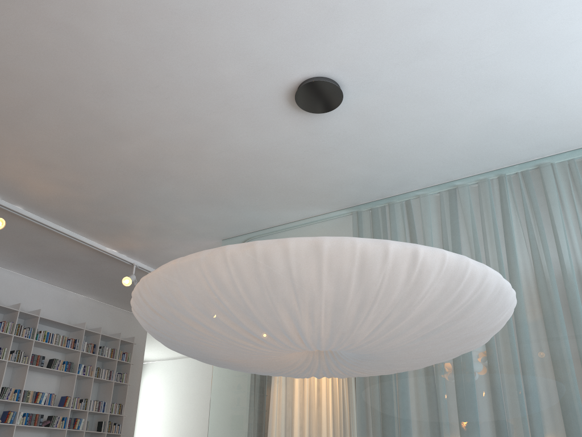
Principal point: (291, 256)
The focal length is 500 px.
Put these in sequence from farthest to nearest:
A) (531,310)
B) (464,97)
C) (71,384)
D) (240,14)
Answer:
(71,384) > (531,310) > (464,97) > (240,14)

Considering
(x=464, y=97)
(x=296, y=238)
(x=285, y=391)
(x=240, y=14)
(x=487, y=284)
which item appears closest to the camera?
(x=296, y=238)

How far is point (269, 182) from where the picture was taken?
329cm

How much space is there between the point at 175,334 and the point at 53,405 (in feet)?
11.9

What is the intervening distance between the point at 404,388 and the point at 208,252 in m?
1.89

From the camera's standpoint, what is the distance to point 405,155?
9.78ft

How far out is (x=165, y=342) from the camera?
6.39 ft

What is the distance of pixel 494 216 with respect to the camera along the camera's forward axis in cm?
301

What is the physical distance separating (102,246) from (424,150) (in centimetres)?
276

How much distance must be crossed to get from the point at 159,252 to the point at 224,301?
302 cm

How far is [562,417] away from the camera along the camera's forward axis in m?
2.48

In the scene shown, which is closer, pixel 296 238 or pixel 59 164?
pixel 296 238

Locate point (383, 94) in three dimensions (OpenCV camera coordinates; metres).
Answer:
(0.46, -0.81, 2.51)

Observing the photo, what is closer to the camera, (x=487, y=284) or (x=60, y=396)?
(x=487, y=284)

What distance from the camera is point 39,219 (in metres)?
3.77

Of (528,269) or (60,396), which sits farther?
(60,396)

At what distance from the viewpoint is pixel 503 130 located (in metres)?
2.76

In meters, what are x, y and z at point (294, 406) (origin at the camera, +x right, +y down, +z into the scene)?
(0.02, 0.97, 3.25)

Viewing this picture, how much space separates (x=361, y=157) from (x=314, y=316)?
173 centimetres

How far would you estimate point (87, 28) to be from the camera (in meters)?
2.16

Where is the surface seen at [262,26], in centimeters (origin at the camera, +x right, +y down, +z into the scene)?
(-12, -98, 214)

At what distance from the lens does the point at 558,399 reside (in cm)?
252

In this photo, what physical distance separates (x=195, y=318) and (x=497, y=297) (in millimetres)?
966
